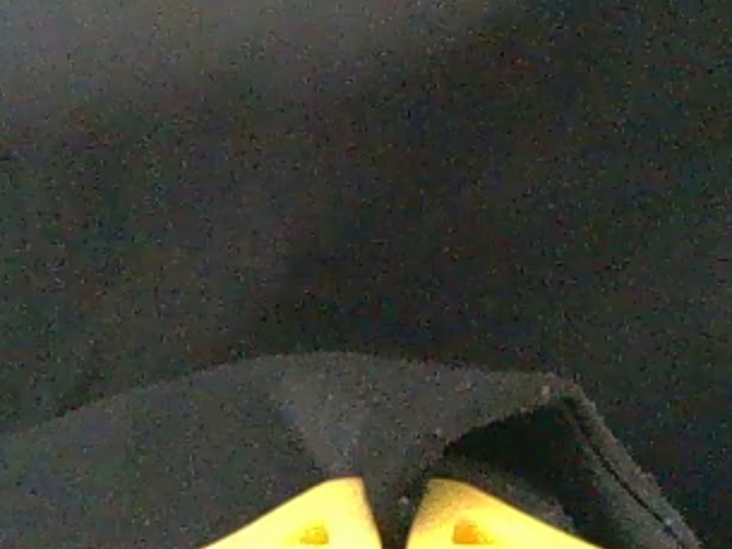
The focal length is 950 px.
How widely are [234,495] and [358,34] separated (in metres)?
0.11

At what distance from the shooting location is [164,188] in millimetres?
275

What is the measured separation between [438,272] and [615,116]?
57 millimetres

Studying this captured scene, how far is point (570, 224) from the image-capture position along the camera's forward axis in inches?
7.61

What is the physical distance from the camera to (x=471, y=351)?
0.22m

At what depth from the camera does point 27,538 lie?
165mm

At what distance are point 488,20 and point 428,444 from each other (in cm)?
12.3

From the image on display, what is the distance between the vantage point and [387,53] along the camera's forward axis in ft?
0.69

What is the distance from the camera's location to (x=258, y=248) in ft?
0.84

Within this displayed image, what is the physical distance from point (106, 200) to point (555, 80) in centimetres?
16.2

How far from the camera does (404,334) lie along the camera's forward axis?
228 mm

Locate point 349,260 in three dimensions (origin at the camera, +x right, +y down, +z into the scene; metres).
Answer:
(-0.004, -0.004, 0.235)

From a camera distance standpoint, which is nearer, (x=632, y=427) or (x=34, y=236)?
(x=632, y=427)

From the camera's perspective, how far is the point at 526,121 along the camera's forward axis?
19.3cm

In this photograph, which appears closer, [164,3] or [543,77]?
[543,77]

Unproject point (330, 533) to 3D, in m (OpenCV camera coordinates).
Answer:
(-0.003, 0.022, 0.084)

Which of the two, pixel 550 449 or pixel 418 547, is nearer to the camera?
pixel 418 547

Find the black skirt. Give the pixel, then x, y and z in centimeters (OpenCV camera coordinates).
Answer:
(337, 99), at (-0.7, -4.2, 22.3)
